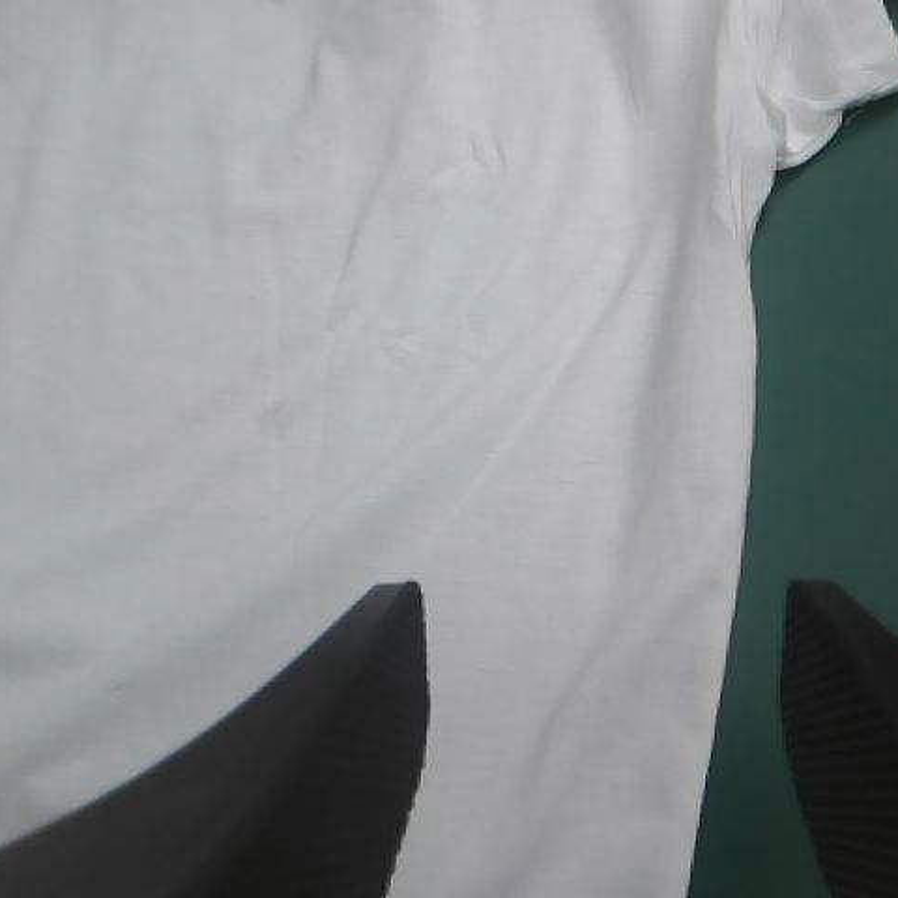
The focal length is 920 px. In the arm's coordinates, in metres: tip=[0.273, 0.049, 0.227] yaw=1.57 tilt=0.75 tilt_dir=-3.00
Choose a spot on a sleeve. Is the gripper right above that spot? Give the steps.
Sleeve: pixel (833, 77)
Going straight down, the gripper lands at: (647, 712)
Offset right in the picture ≈ 0.064 m
Offset up in the picture ≈ 0.212 m
Picture right, in the arm's axes = (cos(yaw), sin(yaw)) = (cos(1.57), sin(1.57)) = (0.001, 1.000)
Picture up, in the arm's axes = (-sin(yaw), cos(yaw)) = (-1.000, 0.001)
Move = offset right * picture right + offset up * picture up = 0.064 * (0.001, 1.000) + 0.212 * (-1.000, 0.001) = (-0.212, 0.064) m
New position = tip + move = (0.273, 0.049) + (-0.212, 0.064) = (0.061, 0.113) m
Distance to move = sqrt((-0.212)^2 + 0.064^2) = 0.221 m
Lined up (within 0.02 m)? 0.221 >= 0.02, so no
